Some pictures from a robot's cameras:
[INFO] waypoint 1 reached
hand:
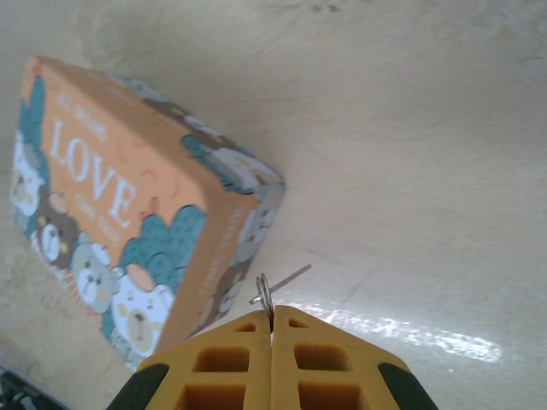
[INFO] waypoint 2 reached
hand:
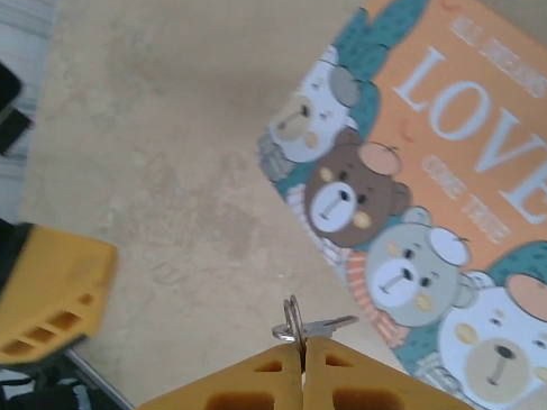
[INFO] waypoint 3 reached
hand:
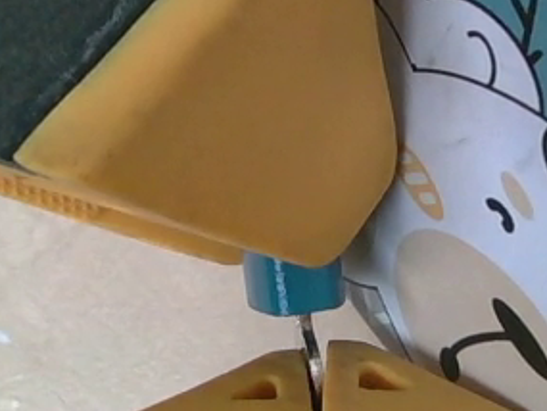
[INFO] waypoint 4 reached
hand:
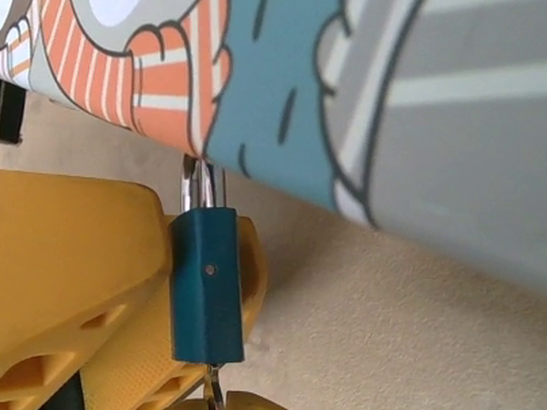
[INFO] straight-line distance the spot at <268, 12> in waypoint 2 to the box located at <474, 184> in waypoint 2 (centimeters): 24.7
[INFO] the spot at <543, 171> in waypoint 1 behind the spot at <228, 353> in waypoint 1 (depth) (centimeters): 6.5
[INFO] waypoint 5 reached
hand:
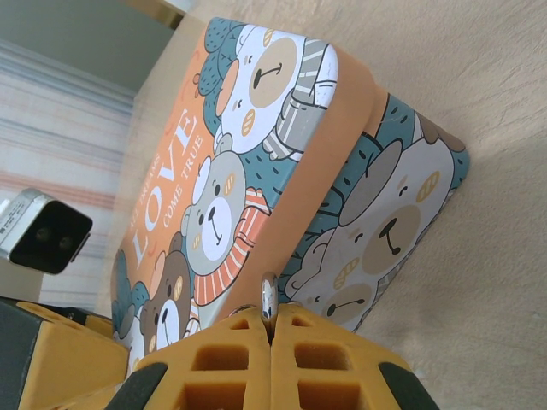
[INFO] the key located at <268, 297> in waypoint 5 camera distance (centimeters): 8.7
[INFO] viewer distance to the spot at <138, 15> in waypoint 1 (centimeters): 25.4
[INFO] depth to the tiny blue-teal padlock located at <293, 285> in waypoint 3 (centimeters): 8.3
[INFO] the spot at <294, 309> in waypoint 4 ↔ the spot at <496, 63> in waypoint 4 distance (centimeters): 12.4
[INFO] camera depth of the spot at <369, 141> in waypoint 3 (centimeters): 7.5
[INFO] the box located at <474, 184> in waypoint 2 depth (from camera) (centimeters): 17.3
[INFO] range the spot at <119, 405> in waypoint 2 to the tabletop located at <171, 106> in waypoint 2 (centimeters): 29.7
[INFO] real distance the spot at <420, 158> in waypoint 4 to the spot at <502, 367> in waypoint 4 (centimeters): 8.6
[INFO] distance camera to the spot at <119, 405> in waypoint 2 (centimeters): 44.4
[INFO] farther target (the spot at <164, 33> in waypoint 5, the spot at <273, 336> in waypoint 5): spot at <164, 33> in waypoint 5
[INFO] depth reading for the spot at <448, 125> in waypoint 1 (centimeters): 15.4
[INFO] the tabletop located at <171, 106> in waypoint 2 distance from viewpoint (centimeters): 42.7
